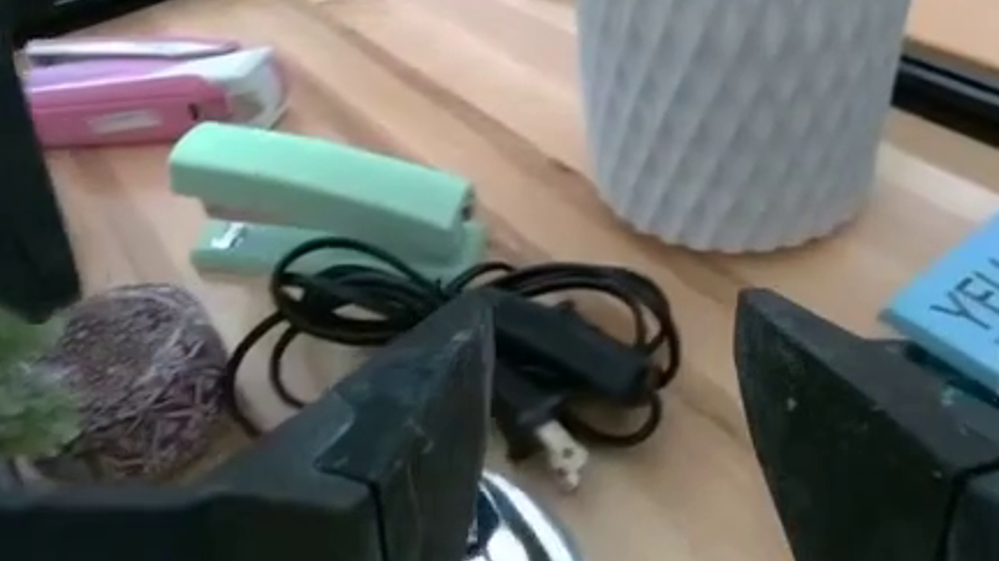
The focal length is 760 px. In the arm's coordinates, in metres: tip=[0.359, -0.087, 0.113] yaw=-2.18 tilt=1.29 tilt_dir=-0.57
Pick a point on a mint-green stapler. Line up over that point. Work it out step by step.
Mint-green stapler: pixel (323, 202)
Where the gripper would land: below the image
Error right in the image: about -0.102 m
Error up in the image: about 0.140 m
Image right, in the arm's axes = (cos(yaw), sin(yaw)) = (cos(-2.18), sin(-2.18)) = (-0.572, -0.820)
Image up, in the arm's axes = (-sin(yaw), cos(yaw)) = (0.820, -0.572)
Move = error right * image right + error up * image up = -0.102 * (-0.572, -0.820) + 0.140 * (0.820, -0.572) = (0.173, 0.004) m
New position = tip + move = (0.359, -0.087) + (0.173, 0.004) = (0.532, -0.083) m
Distance to move = sqrt(0.173^2 + 0.004^2) = 0.173 m
Lined up before the move (within 0.02 m)? 0.173 >= 0.02, so no
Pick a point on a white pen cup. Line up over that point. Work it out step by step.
White pen cup: pixel (752, 42)
Where the gripper would land: below the image
Error right in the image: about 0.046 m
Error up in the image: about 0.132 m
Image right, in the arm's axes = (cos(yaw), sin(yaw)) = (cos(-2.18), sin(-2.18)) = (-0.572, -0.820)
Image up, in the arm's axes = (-sin(yaw), cos(yaw)) = (0.820, -0.572)
Move = error right * image right + error up * image up = 0.046 * (-0.572, -0.820) + 0.132 * (0.820, -0.572) = (0.082, -0.113) m
New position = tip + move = (0.359, -0.087) + (0.082, -0.113) = (0.441, -0.200) m
Distance to move = sqrt(0.082^2 + (-0.113)^2) = 0.140 m
Lined up before the move (within 0.02 m)? 0.140 >= 0.02, so no
